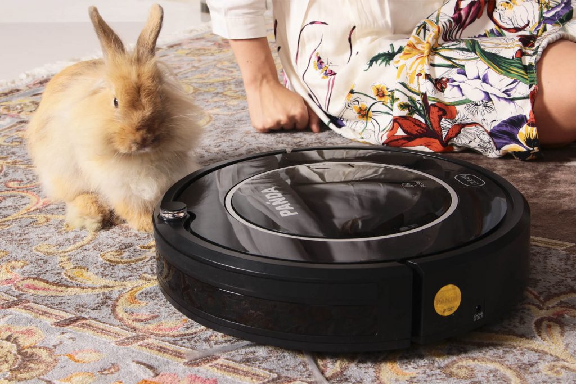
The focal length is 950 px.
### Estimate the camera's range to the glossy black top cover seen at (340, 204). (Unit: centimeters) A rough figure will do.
88

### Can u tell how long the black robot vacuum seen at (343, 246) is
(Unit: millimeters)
324

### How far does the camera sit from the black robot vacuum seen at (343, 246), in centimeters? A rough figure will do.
81

